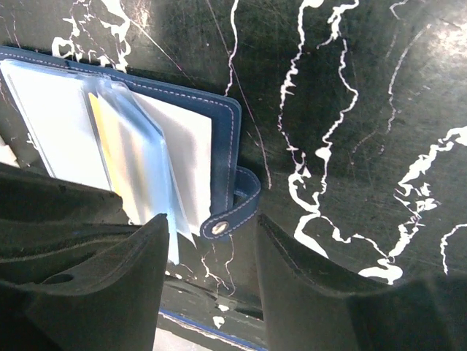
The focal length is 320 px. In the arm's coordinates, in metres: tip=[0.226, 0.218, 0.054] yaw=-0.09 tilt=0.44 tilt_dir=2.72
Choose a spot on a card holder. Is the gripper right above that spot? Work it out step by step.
Card holder: at (233, 180)
Spot straight below the gripper: (236, 174)
Error right in the image ≈ -0.002 m
Error up in the image ≈ -0.005 m
Image right, in the arm's axes = (cos(yaw), sin(yaw)) = (cos(-0.09), sin(-0.09)) = (0.996, -0.090)
Image up, in the arm's axes = (-sin(yaw), cos(yaw)) = (0.090, 0.996)
Move = error right · image right + error up · image up = -0.002 · (0.996, -0.090) + (-0.005) · (0.090, 0.996) = (-0.002, -0.005) m
Target = tip + move = (0.226, 0.218) + (-0.002, -0.005) = (0.224, 0.213) m
Length of the move = √((-0.002)² + (-0.005)²) = 0.005 m
Lined up (within 0.02 m)? 0.005 < 0.02, so yes
